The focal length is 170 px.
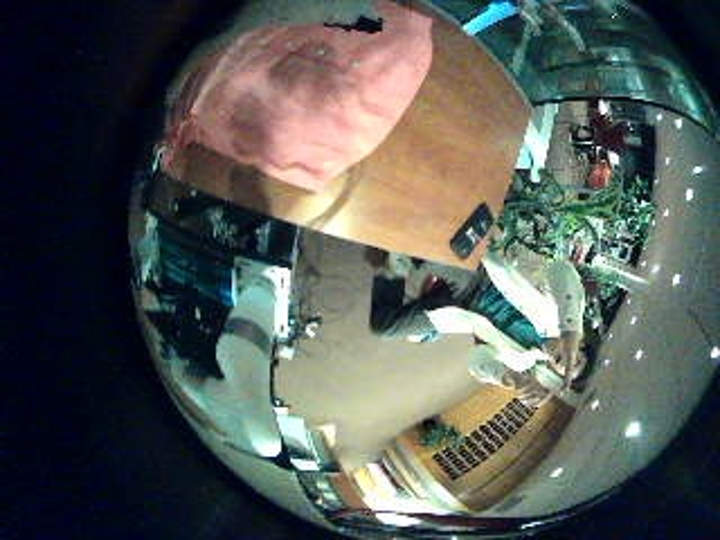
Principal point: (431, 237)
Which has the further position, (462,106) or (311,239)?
(311,239)

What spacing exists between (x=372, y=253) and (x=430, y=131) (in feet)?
2.994

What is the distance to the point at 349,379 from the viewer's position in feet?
4.145

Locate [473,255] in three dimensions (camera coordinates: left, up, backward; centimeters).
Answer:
(-12.2, -5.2, -48.6)

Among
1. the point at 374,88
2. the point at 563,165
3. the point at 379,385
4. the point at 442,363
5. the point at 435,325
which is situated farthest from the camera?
the point at 563,165

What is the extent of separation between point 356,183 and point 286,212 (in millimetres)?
130

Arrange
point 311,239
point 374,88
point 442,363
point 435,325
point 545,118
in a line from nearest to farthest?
point 374,88 < point 435,325 < point 311,239 < point 545,118 < point 442,363

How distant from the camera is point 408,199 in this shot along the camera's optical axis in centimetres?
33.3

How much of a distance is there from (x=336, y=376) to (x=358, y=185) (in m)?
1.866

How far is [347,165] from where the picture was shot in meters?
0.255

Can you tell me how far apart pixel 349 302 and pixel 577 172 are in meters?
4.193

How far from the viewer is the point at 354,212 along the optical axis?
28.5cm

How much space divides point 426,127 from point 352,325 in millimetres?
1370

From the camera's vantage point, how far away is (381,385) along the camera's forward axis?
4.982ft

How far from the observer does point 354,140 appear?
0.248 m

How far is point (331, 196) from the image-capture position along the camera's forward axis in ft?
0.843

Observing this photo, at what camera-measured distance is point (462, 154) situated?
370 mm

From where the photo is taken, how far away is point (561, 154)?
2182 millimetres

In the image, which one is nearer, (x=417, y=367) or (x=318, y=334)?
(x=318, y=334)

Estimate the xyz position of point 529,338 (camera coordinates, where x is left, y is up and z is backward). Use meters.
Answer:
(-0.443, -0.457, -0.626)

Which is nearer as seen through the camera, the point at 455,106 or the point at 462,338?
the point at 455,106

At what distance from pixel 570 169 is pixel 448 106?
11.166 ft

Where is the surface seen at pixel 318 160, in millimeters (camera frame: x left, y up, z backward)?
(183, 124, -225)
